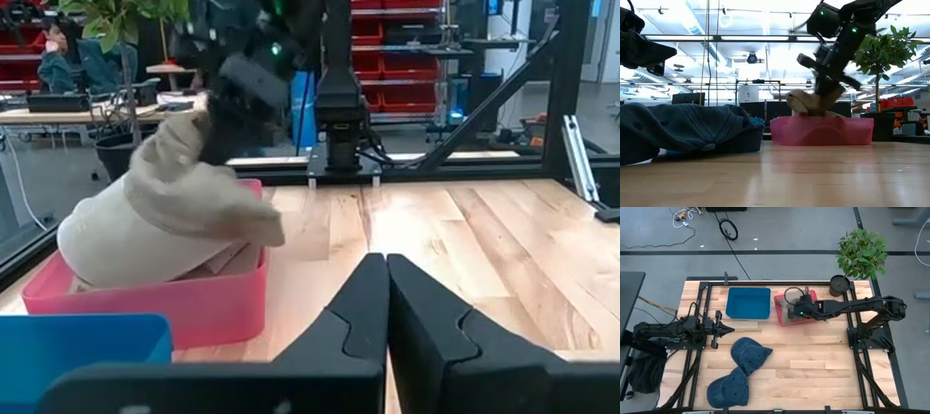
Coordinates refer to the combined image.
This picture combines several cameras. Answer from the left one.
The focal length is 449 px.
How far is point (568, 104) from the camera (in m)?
0.731
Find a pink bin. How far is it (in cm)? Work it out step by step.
Location: (199, 302)
Endpoints: (25, 302), (264, 299)
Size in the image = √((264 − 25)² + (302 − 299)²) = 239 px
Actual size ≈ 18.3 cm
Distance from the camera = focal length × actual size / size in the image = 449 × 18.3 / 239 = 34.4 cm
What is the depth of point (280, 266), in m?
0.509
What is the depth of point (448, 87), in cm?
488.8
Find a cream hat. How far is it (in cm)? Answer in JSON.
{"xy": [163, 216], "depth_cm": 37.3}
